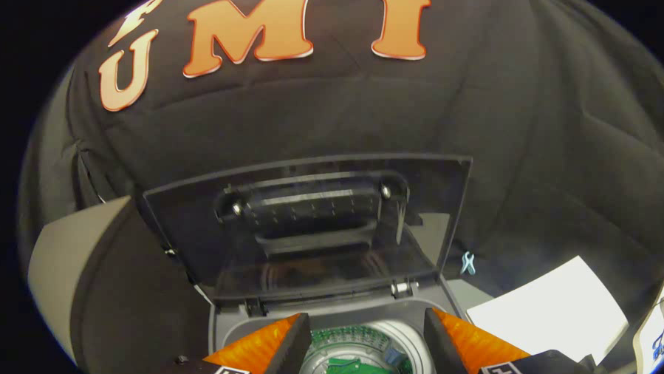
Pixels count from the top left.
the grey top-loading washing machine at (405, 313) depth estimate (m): 0.31
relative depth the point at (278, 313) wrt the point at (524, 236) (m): -0.50
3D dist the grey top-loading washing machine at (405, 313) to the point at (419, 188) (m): 0.23
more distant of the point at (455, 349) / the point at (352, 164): point at (352, 164)
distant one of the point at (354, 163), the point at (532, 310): point at (532, 310)
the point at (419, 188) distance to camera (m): 0.25
